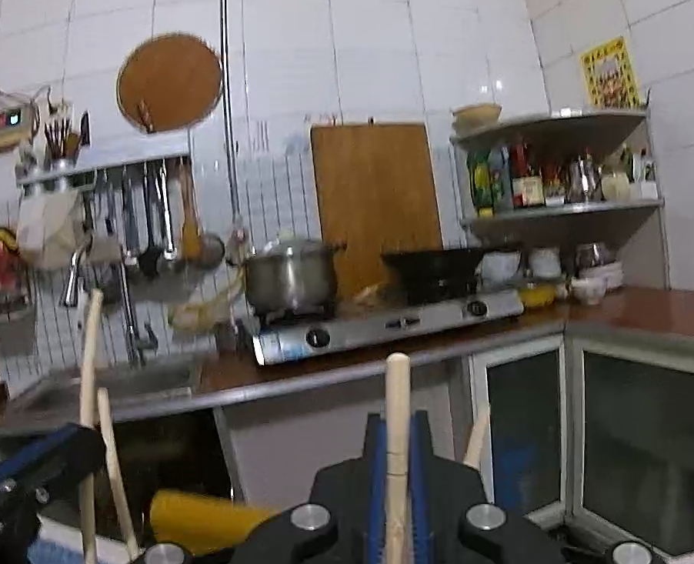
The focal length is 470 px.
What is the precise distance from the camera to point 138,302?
1390 millimetres

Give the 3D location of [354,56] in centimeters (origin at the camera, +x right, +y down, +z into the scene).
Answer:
(1.2, -83.3, 161.5)

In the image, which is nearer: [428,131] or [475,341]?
[475,341]

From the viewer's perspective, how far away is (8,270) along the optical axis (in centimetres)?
126.2

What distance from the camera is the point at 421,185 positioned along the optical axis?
5.472 feet

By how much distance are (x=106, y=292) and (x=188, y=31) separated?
36.41 inches

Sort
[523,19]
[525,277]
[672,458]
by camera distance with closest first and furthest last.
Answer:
[672,458] → [525,277] → [523,19]

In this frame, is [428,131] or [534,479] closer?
[534,479]

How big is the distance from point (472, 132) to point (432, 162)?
7.44 inches

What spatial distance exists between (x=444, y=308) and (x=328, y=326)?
29.9cm

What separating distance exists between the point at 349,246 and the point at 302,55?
0.717 meters

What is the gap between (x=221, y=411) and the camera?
94.9 cm

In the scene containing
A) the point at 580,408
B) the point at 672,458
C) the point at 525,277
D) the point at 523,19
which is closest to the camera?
the point at 672,458

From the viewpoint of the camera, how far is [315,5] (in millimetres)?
1567

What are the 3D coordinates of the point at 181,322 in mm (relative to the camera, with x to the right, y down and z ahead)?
(-513, 122, 1405)

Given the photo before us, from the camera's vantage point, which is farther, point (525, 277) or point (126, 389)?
point (525, 277)

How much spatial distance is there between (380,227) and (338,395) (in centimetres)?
71.9

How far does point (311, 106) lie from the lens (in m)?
1.575

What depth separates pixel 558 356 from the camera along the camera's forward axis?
46.64 inches

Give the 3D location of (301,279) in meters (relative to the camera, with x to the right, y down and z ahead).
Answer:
(-0.112, -0.006, 1.175)

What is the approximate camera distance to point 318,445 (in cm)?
106.5

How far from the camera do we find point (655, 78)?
1286mm

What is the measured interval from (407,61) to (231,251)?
3.184 ft
